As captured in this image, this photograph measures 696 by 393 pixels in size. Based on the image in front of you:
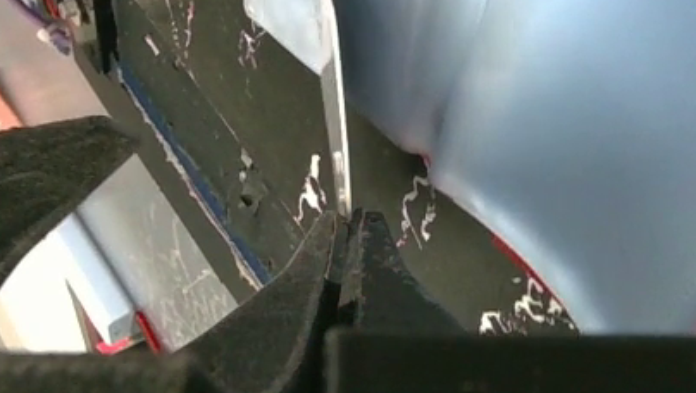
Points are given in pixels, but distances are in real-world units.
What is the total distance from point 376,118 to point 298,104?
0.206 ft

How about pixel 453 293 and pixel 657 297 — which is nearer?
pixel 657 297

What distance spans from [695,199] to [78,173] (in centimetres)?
9.5

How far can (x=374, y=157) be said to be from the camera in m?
0.203

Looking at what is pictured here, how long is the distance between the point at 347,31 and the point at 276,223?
0.140 metres

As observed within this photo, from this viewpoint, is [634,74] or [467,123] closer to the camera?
[634,74]

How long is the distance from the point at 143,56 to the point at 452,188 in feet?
0.753

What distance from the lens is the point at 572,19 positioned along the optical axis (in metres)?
0.110

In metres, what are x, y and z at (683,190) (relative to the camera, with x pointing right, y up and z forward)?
(0.050, 0.001, 0.108)

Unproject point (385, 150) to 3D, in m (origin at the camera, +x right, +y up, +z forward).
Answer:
(0.010, 0.012, 0.197)

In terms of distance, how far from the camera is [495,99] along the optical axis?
13.4 centimetres

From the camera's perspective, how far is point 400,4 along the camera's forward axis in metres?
0.144

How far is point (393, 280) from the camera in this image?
0.104 meters

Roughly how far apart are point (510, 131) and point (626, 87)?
3.0 cm

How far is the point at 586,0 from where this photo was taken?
107 mm

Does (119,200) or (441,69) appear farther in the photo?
(119,200)

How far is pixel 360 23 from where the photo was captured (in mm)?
156

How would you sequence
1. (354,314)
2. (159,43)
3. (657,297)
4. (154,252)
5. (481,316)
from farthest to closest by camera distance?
(154,252) → (159,43) → (481,316) → (657,297) → (354,314)

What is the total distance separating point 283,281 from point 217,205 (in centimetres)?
23.9

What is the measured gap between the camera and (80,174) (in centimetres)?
12.3

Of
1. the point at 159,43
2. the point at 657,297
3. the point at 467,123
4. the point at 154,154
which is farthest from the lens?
the point at 154,154

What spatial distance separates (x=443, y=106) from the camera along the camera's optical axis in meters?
0.153

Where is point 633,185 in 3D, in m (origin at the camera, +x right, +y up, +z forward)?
(0.045, 0.002, 0.116)
